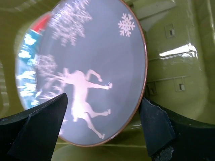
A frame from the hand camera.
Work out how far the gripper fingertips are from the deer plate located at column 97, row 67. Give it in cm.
4.0 cm

